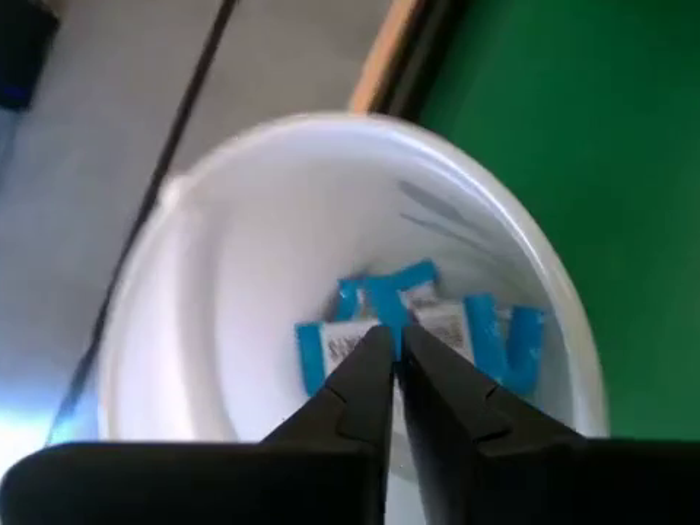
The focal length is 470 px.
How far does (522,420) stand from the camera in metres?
0.06

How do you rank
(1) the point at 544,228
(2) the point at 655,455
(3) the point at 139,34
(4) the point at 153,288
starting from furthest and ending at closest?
(3) the point at 139,34 → (1) the point at 544,228 → (4) the point at 153,288 → (2) the point at 655,455

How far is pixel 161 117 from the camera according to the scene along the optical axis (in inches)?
67.79

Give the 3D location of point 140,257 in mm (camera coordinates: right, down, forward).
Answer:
(-67, -2, 153)

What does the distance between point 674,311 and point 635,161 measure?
0.201ft

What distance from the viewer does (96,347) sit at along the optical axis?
5.726ft

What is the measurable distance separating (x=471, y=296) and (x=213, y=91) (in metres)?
1.62

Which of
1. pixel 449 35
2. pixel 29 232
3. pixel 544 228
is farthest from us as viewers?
pixel 29 232

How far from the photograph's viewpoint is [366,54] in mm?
1313

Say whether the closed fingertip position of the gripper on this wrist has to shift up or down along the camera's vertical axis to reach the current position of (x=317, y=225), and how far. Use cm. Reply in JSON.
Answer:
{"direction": "up", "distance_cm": 3.4}

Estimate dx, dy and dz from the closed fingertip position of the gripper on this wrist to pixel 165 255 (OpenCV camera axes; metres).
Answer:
(-0.072, -0.022, 0.047)

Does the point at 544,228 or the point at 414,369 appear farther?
the point at 544,228

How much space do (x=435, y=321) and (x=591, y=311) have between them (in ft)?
0.22

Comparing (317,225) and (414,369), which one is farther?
(317,225)

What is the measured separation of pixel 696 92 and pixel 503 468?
0.20 metres

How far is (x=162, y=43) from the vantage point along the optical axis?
1.77 meters

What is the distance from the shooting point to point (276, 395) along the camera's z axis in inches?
7.81

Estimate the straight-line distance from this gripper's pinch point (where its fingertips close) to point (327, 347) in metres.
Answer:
0.09

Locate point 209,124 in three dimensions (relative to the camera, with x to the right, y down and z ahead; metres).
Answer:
(-0.470, -0.461, 1.589)

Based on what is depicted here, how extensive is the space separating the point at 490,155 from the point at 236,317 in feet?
0.44

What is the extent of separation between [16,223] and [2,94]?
579 mm

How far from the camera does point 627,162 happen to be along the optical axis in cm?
18.9

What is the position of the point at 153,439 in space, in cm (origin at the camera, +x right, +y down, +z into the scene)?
(-6.7, 6.0, 16.0)

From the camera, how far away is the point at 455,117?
0.751ft

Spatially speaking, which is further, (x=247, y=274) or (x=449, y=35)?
(x=449, y=35)

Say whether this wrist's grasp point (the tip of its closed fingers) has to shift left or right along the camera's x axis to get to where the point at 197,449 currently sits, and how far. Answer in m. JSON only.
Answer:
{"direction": "left", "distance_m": 0.023}

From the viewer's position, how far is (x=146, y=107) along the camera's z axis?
1773mm
